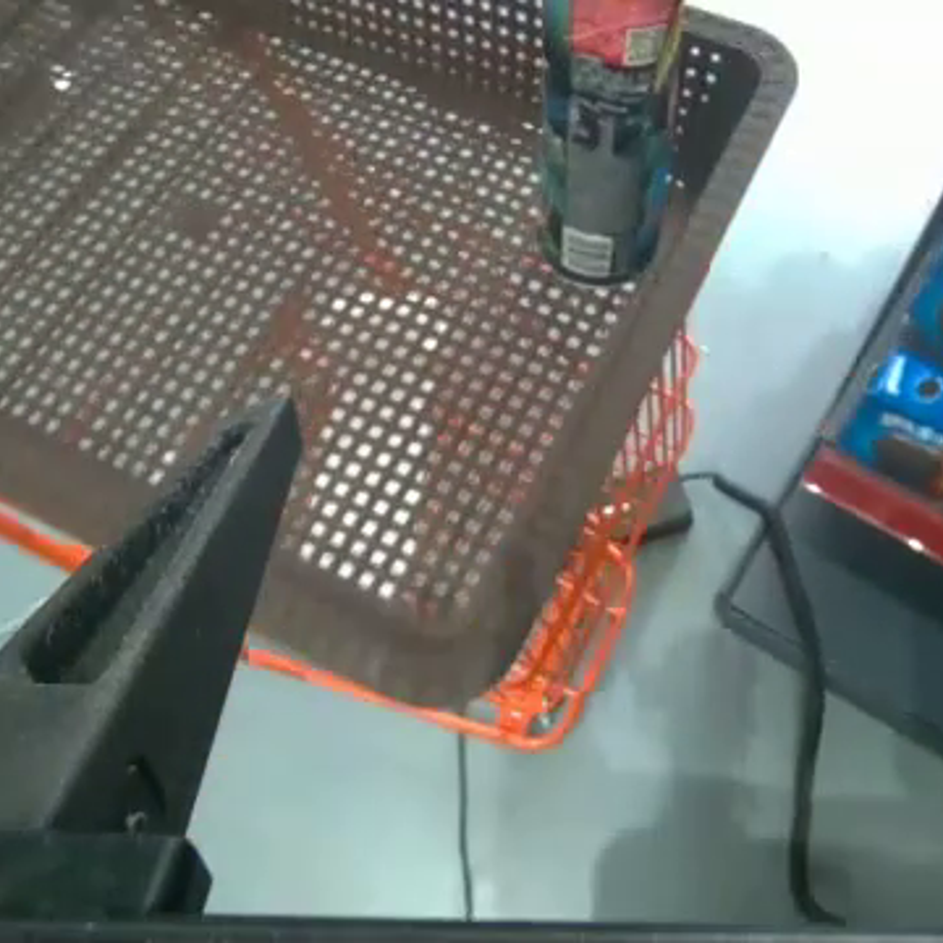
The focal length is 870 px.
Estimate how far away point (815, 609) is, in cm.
106.0
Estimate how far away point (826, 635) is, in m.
1.048
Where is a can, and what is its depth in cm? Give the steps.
Location: (611, 208)
Edges: (544, 138), (669, 142)
Size in the image = sqrt((669 - 544)^2 + (142 - 138)^2) = 125 px
Physical size: about 5.4 cm
Distance = focal length * physical size / size in the image = 870 * 5.4 / 125 = 37.6 cm
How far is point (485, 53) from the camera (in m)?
0.478
